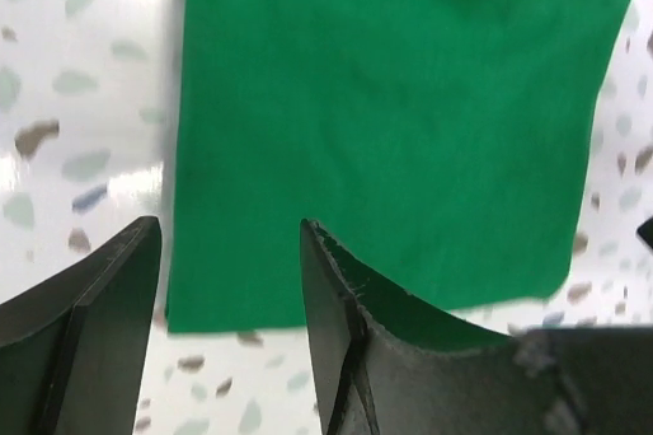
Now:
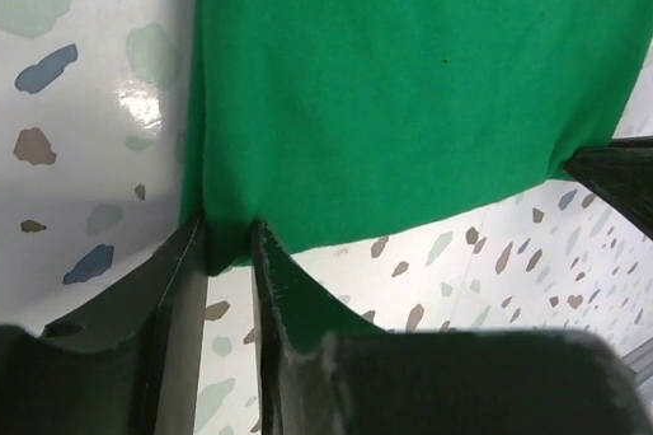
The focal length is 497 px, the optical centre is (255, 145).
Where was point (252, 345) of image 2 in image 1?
[223, 396]
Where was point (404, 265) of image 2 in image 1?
hidden
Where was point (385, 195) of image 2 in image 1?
hidden
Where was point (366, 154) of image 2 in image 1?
hidden
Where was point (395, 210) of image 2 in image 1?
hidden
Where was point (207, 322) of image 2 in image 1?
[187, 371]
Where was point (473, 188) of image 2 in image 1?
hidden
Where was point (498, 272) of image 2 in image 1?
hidden
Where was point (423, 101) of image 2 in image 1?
[359, 229]
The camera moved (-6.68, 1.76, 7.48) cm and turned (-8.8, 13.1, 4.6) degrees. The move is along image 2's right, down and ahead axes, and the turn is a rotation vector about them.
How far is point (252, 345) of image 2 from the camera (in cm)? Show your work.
Match in image 1: (223, 396)
Lens distortion: small
With the camera's turn undone = (223, 396) rotated by (8.8, -13.1, -4.6) degrees = (128, 319)
Disparity in x = 128 - 252 = -124 px
Pixels from centre = 128 - 255 = -127 px
Depth = (focal length × move right - pixels from centre × move ahead) / disparity = (497 × (-6.68) - (-127) × 7.48) / (-124) = (-3319.96 - (-949.96)) / (-124) = -2370 / (-124) = 19.1 cm
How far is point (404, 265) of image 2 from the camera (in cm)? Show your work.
Match in image 1: hidden, so can't triangulate
Depth by eye ≈ 22.8 cm
